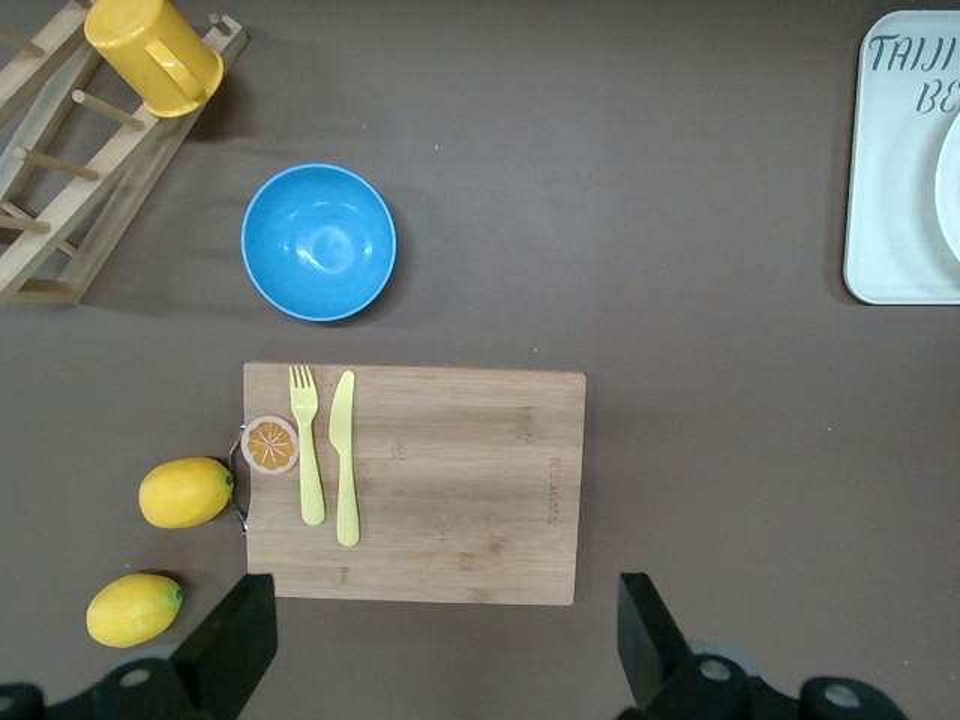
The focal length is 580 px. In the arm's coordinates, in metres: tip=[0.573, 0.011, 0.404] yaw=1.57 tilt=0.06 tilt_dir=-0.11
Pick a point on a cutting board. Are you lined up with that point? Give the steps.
Cutting board: at (468, 456)
Spot straight below the gripper: (477, 367)
Gap right in the image: about -0.010 m
Gap up in the image: about -0.085 m
Image right, in the arm's axes = (cos(yaw), sin(yaw)) = (cos(1.57), sin(1.57)) = (0.001, 1.000)
Image up, in the arm's axes = (-sin(yaw), cos(yaw)) = (-1.000, 0.001)
Move = gap right * image right + gap up * image up = -0.010 * (0.001, 1.000) + (-0.085) * (-1.000, 0.001) = (0.085, -0.010) m
New position = tip + move = (0.573, 0.011) + (0.085, -0.010) = (0.658, 0.001) m
Distance to move = sqrt(0.085^2 + (-0.010)^2) = 0.086 m
Lined up (within 0.02 m)? 0.086 >= 0.02, so no
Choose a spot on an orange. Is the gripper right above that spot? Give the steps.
Orange: at (267, 443)
Spot straight below the gripper: (477, 367)
Gap right in the image: about -0.204 m
Gap up in the image: about -0.068 m
Image right, in the arm's axes = (cos(yaw), sin(yaw)) = (cos(1.57), sin(1.57)) = (0.001, 1.000)
Image up, in the arm's axes = (-sin(yaw), cos(yaw)) = (-1.000, 0.001)
Move = gap right * image right + gap up * image up = -0.204 * (0.001, 1.000) + (-0.068) * (-1.000, 0.001) = (0.068, -0.204) m
New position = tip + move = (0.573, 0.011) + (0.068, -0.204) = (0.641, -0.193) m
Distance to move = sqrt(0.068^2 + (-0.204)^2) = 0.215 m
Lined up (within 0.02 m)? 0.215 >= 0.02, so no
